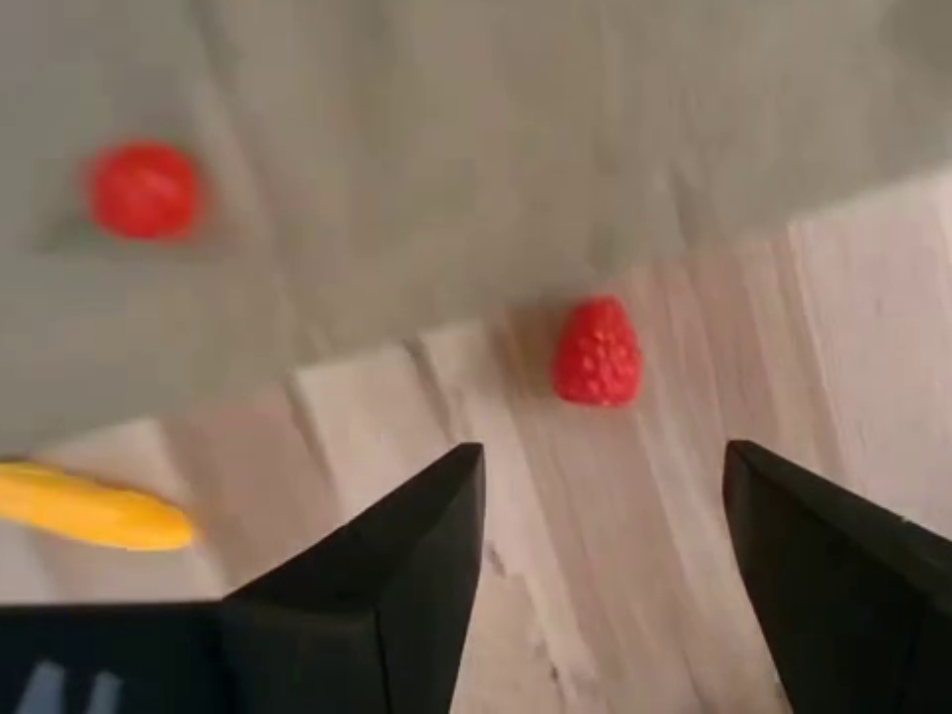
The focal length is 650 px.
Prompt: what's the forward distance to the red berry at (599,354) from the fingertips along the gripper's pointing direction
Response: Around 54 mm to go.

